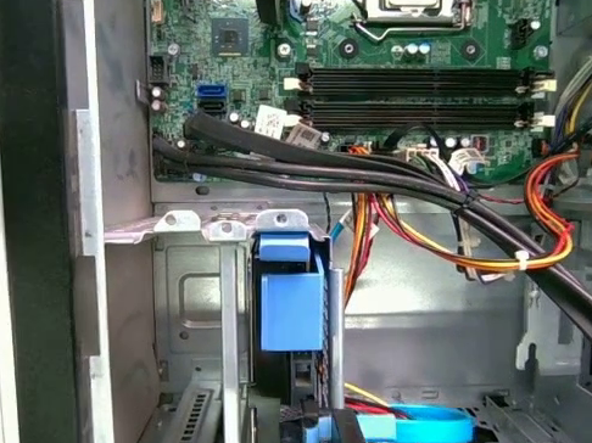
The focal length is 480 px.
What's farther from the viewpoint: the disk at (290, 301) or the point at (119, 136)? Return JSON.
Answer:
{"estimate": "point at (119, 136)"}
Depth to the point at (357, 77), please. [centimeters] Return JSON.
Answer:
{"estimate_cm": 29.2}
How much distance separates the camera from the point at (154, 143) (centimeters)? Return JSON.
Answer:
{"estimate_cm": 28.3}
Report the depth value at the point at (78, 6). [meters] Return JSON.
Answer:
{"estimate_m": 0.142}
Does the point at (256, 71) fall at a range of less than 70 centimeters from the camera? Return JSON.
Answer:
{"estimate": true}
